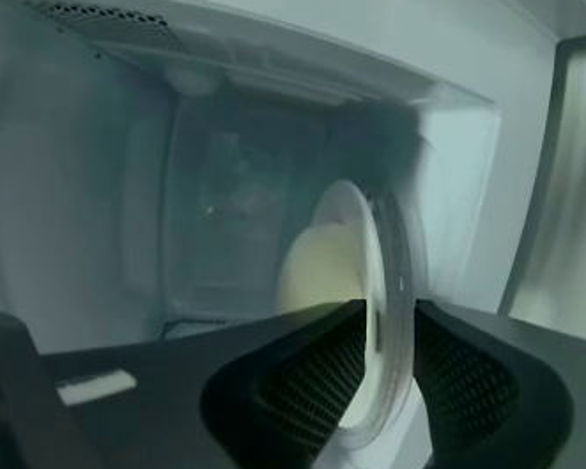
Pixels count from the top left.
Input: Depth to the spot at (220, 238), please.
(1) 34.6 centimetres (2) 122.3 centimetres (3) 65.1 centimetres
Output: 1
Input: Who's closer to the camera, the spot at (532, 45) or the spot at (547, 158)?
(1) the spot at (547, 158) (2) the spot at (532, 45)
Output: 2
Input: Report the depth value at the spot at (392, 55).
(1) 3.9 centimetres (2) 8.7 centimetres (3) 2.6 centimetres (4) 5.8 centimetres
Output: 4
